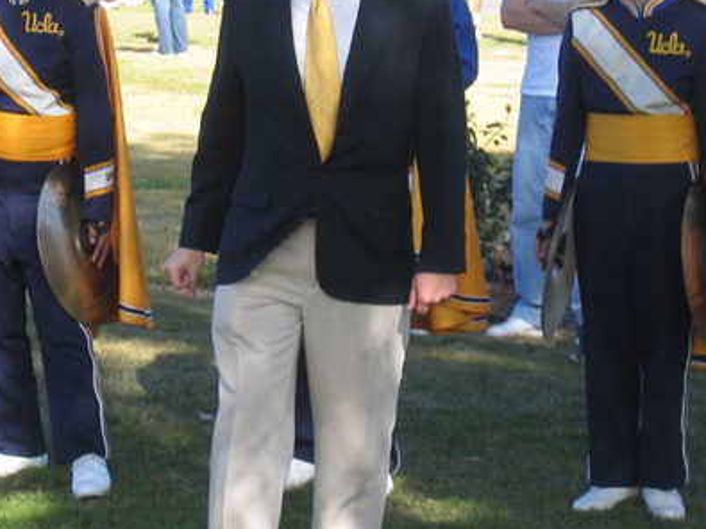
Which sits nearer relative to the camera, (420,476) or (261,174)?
(261,174)

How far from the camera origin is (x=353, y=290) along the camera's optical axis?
412 cm

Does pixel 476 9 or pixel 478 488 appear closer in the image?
pixel 478 488

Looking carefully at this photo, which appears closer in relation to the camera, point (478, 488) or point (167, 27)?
point (478, 488)

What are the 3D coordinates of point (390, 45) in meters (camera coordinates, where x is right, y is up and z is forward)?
(0.09, 0.55, 4.12)

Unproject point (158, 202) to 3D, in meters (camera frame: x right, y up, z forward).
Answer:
(-1.28, 0.41, 10.84)

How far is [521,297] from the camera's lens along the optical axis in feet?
26.4

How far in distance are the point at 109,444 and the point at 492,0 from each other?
2420 cm

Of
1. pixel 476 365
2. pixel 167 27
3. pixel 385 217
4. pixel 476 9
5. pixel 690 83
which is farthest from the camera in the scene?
pixel 167 27

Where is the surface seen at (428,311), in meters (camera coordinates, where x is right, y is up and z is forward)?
(0.19, -0.12, 4.33)

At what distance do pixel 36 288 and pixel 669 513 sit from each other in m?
2.25

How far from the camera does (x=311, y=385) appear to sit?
4278 mm

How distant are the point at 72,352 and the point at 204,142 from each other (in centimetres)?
162

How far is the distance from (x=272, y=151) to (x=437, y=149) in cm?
42

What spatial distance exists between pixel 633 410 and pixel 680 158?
0.90 m

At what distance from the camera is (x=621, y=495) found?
18.4 ft

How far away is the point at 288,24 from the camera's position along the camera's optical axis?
4122 millimetres

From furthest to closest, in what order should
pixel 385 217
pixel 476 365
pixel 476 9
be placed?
pixel 476 9, pixel 476 365, pixel 385 217

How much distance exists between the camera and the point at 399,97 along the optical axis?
13.6 feet

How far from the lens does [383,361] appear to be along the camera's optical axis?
4239mm

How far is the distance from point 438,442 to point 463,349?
1439 mm

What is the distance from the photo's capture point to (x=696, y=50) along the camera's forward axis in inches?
207

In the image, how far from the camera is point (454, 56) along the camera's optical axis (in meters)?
4.25
